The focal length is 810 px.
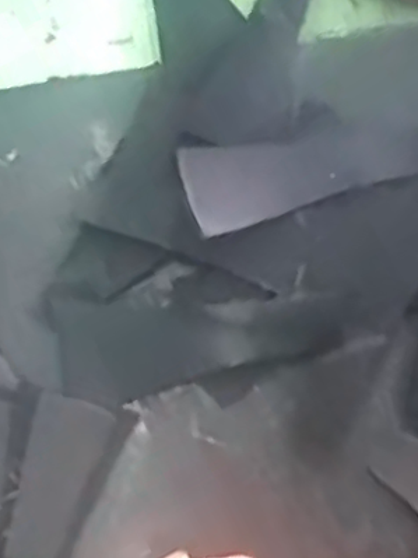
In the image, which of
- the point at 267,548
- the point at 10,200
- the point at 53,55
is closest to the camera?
the point at 267,548

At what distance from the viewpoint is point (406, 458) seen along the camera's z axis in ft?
0.950

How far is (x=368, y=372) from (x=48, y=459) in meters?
0.116

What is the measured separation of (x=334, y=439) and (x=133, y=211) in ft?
0.359

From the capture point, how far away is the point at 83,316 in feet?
0.978

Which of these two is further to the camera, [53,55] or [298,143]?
[53,55]

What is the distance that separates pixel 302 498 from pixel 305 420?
0.026 metres

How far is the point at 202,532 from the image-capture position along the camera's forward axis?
0.931 feet

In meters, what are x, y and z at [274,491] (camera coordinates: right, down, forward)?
(0.023, 0.073, 0.288)

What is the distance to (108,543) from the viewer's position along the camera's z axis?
28.1 cm

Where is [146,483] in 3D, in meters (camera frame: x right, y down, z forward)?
(-0.022, 0.071, 0.286)

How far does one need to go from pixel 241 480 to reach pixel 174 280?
0.075 meters

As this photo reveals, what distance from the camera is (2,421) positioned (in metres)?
0.275

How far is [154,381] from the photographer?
294mm

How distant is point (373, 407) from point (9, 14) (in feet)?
0.770

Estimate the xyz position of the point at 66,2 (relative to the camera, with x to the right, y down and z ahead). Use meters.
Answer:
(-0.066, -0.128, 0.365)

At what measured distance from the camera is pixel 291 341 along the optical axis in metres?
0.295

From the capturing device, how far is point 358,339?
29.5 centimetres

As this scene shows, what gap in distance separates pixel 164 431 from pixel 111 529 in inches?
1.47

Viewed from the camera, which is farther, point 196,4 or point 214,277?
point 196,4

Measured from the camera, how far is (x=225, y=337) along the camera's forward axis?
0.974ft

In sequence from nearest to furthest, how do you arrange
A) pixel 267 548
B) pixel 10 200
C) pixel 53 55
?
pixel 267 548, pixel 10 200, pixel 53 55

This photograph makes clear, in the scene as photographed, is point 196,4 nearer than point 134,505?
No
